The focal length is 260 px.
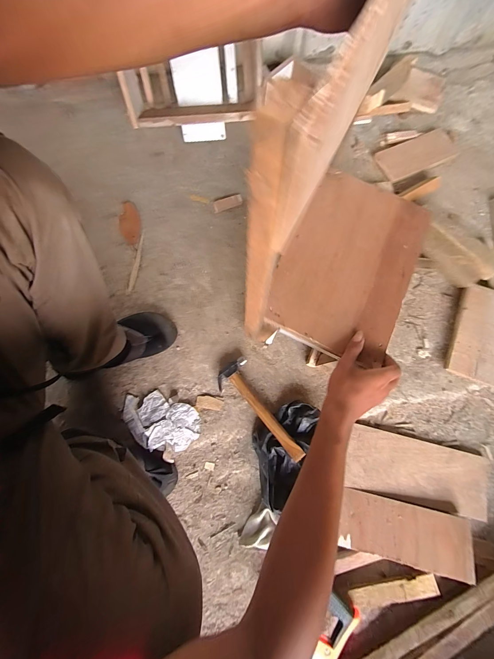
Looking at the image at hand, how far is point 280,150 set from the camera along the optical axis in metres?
0.142

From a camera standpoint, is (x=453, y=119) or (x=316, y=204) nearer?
(x=316, y=204)

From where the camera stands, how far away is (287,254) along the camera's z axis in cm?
45.0

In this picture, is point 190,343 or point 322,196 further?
point 190,343

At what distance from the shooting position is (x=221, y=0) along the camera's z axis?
0.639 feet

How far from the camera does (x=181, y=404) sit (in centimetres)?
60.1

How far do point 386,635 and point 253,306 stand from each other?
2.261 ft

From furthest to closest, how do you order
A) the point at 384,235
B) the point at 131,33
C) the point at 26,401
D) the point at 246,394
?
the point at 246,394 → the point at 384,235 → the point at 26,401 → the point at 131,33

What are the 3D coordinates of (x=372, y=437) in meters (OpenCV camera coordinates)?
(0.284, 0.246, 0.597)

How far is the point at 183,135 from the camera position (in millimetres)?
752

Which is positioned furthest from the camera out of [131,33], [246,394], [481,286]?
[481,286]

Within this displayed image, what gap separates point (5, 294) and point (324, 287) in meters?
0.425

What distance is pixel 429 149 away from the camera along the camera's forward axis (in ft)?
2.453

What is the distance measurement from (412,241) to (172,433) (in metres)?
0.614

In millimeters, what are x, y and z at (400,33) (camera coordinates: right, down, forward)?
(463, -892, 793)

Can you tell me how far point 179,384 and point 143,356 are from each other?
10.6 centimetres

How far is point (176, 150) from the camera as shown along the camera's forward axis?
2.532 feet

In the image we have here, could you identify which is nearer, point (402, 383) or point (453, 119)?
point (402, 383)

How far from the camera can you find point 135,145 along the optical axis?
77.2 centimetres

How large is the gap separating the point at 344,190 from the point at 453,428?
23.38 inches

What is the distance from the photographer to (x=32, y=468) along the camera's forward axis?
338mm

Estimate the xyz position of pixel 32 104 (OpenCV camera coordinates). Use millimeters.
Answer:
(-653, -684, 801)

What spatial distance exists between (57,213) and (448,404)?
82.2cm
